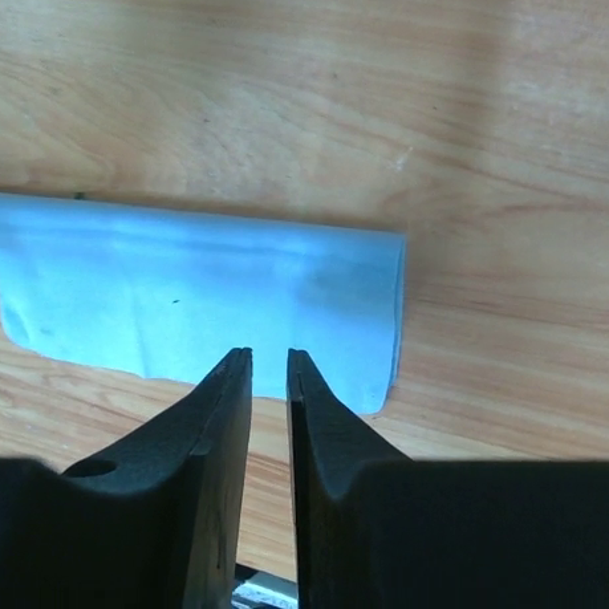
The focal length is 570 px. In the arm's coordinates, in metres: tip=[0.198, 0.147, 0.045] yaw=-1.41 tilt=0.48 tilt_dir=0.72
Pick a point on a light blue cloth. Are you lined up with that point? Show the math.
Light blue cloth: at (137, 287)
Going straight down, the gripper lands at: (294, 313)
Gap right in the picture ≈ -0.054 m
Gap up in the picture ≈ 0.001 m
Picture right, in the arm's axes = (cos(yaw), sin(yaw)) = (cos(-1.41), sin(-1.41)) = (0.160, -0.987)
Picture up, in the arm's axes = (-sin(yaw), cos(yaw)) = (0.987, 0.160)
Move = gap right × picture right + gap up × picture up = -0.054 × (0.160, -0.987) + 0.001 × (0.987, 0.160) = (-0.008, 0.053) m
Goal = tip + move = (0.198, 0.147) + (-0.008, 0.053) = (0.190, 0.200) m
Distance to move = √((-0.008)² + 0.053²) = 0.054 m
Lined up (within 0.02 m)? 0.054 ≥ 0.02, so no
